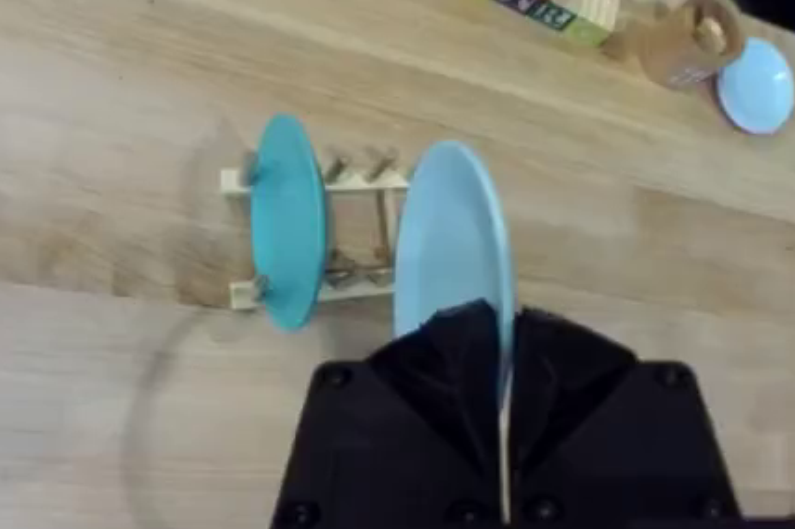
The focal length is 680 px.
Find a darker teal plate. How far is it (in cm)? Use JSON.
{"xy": [286, 221], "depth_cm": 35.6}
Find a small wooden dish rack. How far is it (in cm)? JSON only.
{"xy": [359, 229], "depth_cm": 44.0}
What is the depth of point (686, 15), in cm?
49.9
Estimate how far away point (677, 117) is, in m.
0.56
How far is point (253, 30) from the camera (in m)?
0.43
